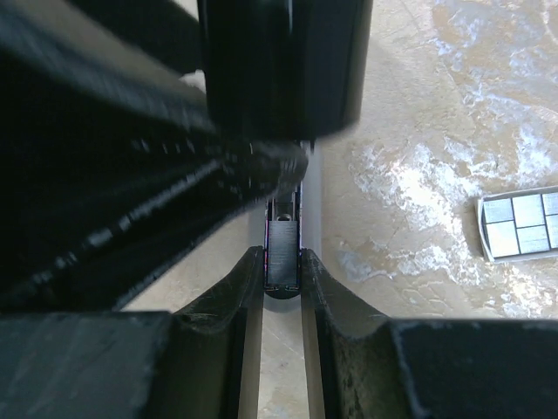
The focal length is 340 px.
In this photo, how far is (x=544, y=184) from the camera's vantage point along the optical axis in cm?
16.1

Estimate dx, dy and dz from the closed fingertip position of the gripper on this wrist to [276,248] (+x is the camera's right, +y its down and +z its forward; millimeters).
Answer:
(-2, -4, -9)

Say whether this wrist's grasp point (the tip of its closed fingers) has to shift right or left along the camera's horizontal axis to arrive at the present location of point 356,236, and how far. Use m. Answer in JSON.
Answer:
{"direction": "right", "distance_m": 0.038}

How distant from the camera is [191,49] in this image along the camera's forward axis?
5.11 inches

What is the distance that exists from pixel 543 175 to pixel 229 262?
165 mm

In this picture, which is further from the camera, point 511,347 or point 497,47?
point 497,47

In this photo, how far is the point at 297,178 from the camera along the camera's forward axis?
107 mm

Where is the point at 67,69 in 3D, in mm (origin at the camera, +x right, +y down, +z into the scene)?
(-26, -17, 40)

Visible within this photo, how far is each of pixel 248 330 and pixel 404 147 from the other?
139 mm

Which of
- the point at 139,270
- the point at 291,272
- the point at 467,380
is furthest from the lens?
the point at 291,272

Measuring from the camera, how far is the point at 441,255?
0.561 feet

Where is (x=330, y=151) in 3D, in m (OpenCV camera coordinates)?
(0.024, -0.034, 0.184)

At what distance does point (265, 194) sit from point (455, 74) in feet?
0.434

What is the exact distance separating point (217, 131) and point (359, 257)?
5.12 inches

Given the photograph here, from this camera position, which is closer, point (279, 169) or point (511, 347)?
point (511, 347)

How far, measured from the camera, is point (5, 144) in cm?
4.7

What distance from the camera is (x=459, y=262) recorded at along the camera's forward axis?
0.555 feet

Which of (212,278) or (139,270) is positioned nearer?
(139,270)

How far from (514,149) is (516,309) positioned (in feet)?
0.253

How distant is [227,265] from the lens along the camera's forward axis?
196mm

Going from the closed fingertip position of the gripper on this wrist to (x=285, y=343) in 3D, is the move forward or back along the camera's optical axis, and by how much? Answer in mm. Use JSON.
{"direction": "forward", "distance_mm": 39}

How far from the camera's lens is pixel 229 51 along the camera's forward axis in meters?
0.056

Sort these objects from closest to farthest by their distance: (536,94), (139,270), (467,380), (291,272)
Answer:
(467,380) → (139,270) → (291,272) → (536,94)

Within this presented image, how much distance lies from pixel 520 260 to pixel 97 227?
174mm

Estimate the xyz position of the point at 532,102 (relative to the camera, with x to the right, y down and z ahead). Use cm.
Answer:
(11.8, -5.4, 16.3)

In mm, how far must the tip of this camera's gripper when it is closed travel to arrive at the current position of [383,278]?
61

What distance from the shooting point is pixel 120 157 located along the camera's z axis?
0.197 ft
